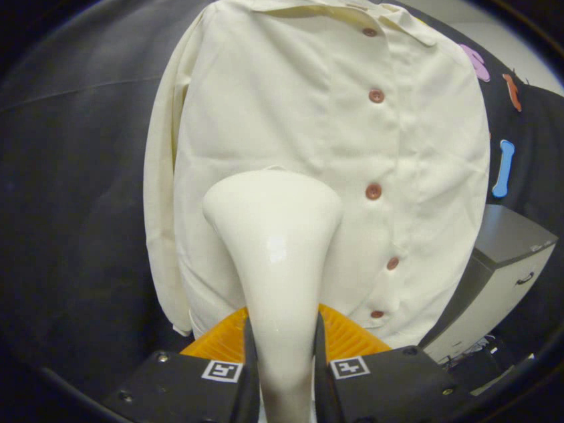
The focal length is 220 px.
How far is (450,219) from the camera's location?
0.618 ft

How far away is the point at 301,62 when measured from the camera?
156 millimetres

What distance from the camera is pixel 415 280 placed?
0.202 meters

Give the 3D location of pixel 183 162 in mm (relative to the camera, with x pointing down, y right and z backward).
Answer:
(-51, -89, -179)

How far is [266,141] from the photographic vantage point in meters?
0.176

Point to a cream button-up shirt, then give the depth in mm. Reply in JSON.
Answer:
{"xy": [315, 134], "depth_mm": 177}

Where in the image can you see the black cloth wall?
(68, 188)

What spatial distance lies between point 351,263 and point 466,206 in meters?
0.158

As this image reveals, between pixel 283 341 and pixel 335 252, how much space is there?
0.382 ft

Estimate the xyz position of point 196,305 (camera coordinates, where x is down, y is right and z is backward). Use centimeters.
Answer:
(11.6, -9.3, -20.5)

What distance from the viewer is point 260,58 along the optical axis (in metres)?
0.155

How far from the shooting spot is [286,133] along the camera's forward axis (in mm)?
176

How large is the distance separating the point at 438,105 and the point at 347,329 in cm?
24.7

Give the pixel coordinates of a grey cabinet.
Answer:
(496, 282)

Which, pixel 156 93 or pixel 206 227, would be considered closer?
pixel 206 227

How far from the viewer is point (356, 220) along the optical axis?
190 mm

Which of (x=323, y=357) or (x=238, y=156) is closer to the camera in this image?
(x=323, y=357)

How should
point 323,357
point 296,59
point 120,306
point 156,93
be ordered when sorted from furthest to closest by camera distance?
point 156,93
point 120,306
point 296,59
point 323,357

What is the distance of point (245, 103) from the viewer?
0.168 meters

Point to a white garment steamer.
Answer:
(276, 248)

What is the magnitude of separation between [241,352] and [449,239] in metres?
0.240
